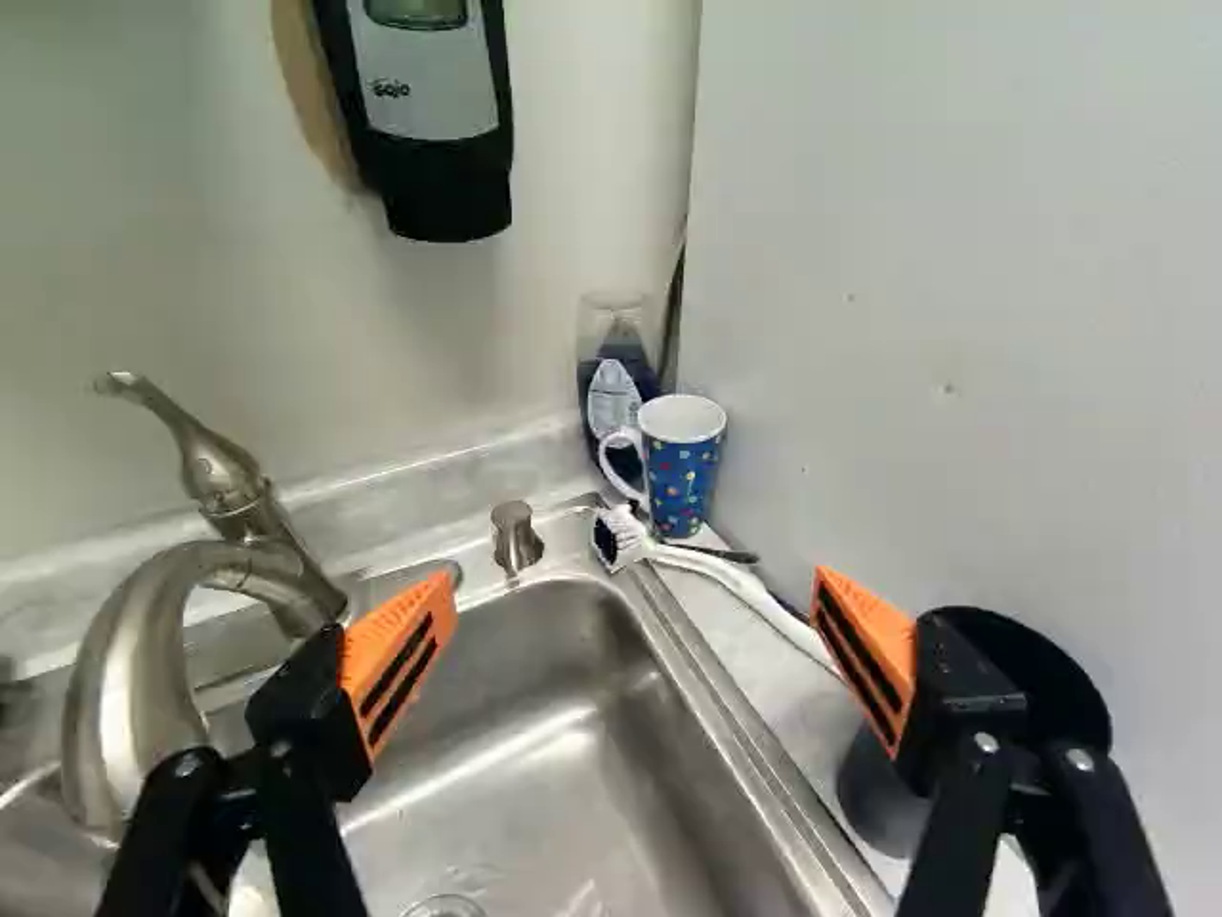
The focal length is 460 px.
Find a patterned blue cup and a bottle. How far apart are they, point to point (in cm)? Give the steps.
Patterned blue cup: at (680, 476), depth ≈ 44.4 cm
Bottle: at (617, 392), depth ≈ 47.0 cm
Offset in the image plane ≈ 10.7 cm
Depth offset = 47.0 - 44.4 = 2.6 cm
Total distance = √(offset in the image plane² + depth offset²) = √(10.7² + 2.6²) = 11.0 cm
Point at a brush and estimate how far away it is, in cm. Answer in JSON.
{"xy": [737, 577], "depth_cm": 43.8}
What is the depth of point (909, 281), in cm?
25.7
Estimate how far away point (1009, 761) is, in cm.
10.0
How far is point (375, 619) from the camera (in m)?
0.144
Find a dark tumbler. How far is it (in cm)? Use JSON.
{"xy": [883, 793], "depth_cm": 26.0}
